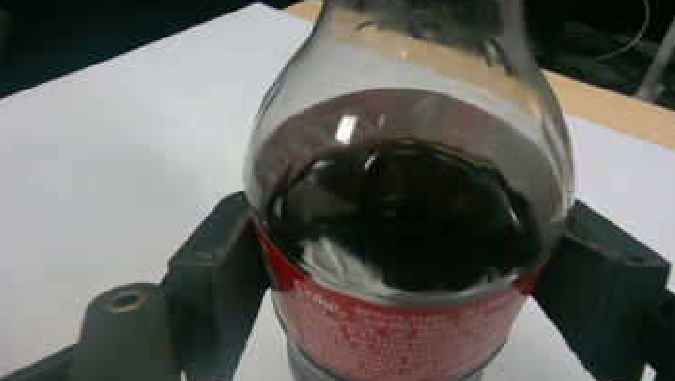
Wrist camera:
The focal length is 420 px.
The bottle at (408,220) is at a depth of 0.063 meters.
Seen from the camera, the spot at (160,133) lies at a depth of 0.353 meters.
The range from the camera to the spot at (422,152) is 0.062 meters.
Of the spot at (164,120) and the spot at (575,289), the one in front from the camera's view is the spot at (575,289).
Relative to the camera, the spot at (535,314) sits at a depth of 0.211 meters.
